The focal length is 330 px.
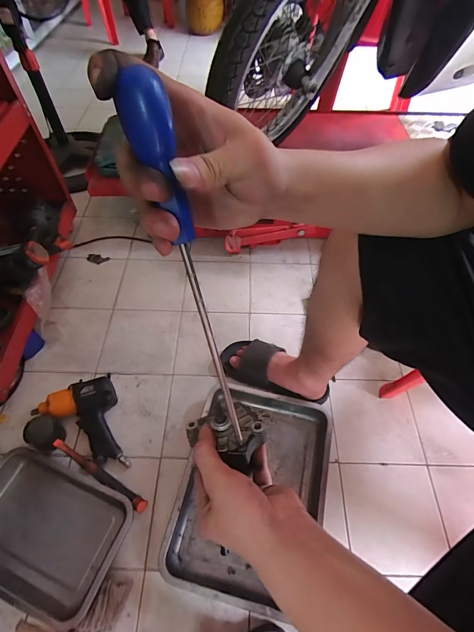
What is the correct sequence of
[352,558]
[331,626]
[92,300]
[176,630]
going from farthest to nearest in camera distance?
1. [92,300]
2. [176,630]
3. [352,558]
4. [331,626]

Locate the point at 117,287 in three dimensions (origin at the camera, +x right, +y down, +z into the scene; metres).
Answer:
(-0.367, -0.086, 1.006)

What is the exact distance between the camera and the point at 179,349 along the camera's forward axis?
89.7cm

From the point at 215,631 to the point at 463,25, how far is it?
1329 millimetres

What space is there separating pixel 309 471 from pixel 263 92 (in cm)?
98.3

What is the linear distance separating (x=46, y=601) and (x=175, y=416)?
1.299 ft

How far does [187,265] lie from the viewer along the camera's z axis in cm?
22.6

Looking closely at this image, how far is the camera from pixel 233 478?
0.28m

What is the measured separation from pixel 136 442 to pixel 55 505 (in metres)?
0.20

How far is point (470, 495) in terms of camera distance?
0.72 m

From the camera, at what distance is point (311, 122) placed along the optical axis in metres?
1.22

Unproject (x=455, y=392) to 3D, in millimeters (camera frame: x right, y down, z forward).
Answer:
(251, 89, 377)

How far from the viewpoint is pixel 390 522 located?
0.69 meters

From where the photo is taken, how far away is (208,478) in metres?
0.28

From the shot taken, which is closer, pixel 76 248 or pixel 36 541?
pixel 36 541

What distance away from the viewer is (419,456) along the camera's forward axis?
2.499ft

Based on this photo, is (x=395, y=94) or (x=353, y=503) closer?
(x=353, y=503)

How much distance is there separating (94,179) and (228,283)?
20.58 inches

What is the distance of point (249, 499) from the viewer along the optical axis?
10.25 inches

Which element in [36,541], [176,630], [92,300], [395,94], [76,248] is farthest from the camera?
[395,94]

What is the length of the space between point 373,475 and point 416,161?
2.221 ft

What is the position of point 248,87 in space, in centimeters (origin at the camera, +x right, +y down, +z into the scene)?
(3.0, -59.5, 85.2)

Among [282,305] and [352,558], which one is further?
[282,305]
